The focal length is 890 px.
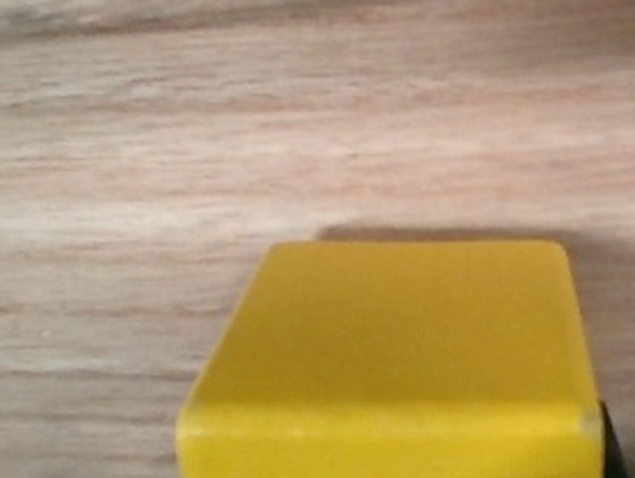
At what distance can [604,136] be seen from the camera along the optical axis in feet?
0.455

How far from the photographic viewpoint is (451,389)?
4.00 inches

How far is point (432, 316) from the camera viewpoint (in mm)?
116

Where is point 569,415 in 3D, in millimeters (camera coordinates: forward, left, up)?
(97, -28, -19)

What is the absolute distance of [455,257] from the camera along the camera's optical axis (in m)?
0.130

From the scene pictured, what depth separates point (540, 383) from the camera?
0.333 ft

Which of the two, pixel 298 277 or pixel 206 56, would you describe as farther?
pixel 206 56

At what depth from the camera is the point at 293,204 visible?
154mm

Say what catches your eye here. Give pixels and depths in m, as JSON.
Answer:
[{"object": "drawer floor", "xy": [65, 190], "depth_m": 0.163}, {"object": "block", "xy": [398, 444], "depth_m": 0.099}]

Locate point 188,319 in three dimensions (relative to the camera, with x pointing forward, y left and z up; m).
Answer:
(0.164, 0.022, -0.014)

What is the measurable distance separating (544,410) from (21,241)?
0.346 ft

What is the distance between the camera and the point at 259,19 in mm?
146

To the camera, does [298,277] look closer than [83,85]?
Yes

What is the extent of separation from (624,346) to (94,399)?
0.316 feet

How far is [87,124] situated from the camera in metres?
0.158

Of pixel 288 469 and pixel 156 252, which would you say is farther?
pixel 156 252

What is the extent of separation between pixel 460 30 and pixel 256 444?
7.3 centimetres

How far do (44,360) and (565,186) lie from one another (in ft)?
0.326
